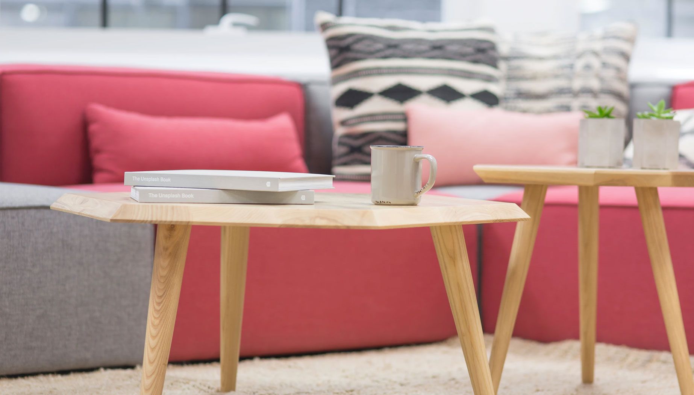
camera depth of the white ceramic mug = 5.5 feet.
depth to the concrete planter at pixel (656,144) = 6.7 feet.
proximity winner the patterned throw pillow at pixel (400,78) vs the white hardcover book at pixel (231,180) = The white hardcover book.
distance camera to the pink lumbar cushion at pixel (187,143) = 8.8 feet.
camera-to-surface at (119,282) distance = 7.4 feet.
